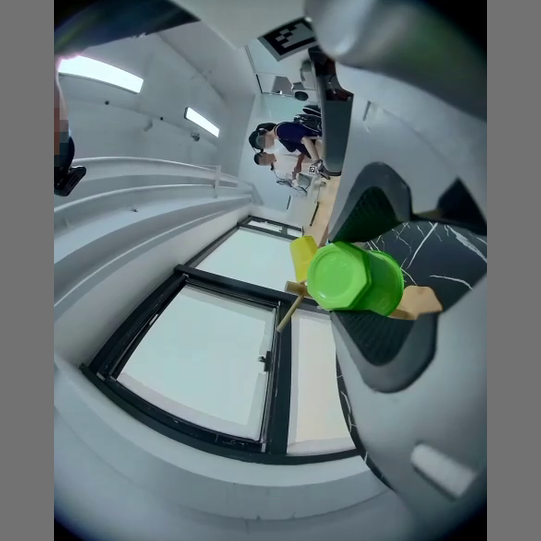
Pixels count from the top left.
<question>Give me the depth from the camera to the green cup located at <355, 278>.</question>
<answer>3.9 inches.</answer>
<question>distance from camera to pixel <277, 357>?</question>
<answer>Looks like 25.7 inches.</answer>
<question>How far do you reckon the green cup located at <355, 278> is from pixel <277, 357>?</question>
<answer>About 28.1 inches.</answer>
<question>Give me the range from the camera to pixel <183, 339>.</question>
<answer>That's 25.1 inches.</answer>
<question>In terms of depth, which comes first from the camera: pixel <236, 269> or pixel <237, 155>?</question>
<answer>Going with pixel <236, 269>.</answer>
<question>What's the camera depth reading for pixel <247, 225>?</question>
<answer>Roughly 98.8 inches from the viewpoint.</answer>
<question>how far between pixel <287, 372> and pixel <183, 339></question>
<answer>22.9 inches or so.</answer>
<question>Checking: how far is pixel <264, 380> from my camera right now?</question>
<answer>The camera is 23.4 inches from pixel <264, 380>.</answer>
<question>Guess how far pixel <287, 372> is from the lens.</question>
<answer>23.4 inches.</answer>
